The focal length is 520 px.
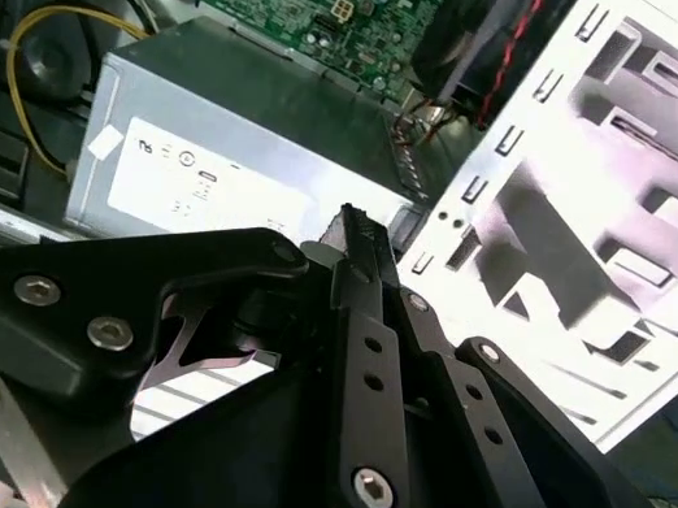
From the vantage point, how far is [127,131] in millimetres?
205

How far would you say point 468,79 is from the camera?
0.20 metres

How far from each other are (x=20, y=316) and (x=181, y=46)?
20.9 cm

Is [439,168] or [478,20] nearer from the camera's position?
[478,20]

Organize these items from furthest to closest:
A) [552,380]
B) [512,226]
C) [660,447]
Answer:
[660,447]
[552,380]
[512,226]

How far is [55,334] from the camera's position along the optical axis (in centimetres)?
6.8

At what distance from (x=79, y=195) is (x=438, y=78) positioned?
0.17m

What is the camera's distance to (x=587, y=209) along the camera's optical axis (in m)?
0.38

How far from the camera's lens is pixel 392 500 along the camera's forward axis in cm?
6.3

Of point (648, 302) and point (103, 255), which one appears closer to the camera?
point (103, 255)

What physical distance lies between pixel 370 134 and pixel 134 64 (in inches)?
4.96

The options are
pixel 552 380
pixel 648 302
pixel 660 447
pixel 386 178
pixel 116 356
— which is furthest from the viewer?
pixel 660 447

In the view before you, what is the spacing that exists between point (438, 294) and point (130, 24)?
0.29 m

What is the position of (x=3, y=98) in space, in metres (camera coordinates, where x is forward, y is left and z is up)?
(0.320, 0.214, 0.099)

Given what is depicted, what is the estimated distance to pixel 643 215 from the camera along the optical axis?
0.39 metres

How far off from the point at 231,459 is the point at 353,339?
0.03m

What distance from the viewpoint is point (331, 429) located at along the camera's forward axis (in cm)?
7.0

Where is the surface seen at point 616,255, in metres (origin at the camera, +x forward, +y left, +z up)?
(0.390, -0.207, -0.001)

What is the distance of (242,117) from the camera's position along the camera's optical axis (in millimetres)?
203

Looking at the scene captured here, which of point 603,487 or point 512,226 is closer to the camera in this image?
point 603,487

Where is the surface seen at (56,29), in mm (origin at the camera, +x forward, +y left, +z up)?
(325, 181, 144)

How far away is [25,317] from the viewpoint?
68 millimetres

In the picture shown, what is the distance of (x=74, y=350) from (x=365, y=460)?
4.2cm
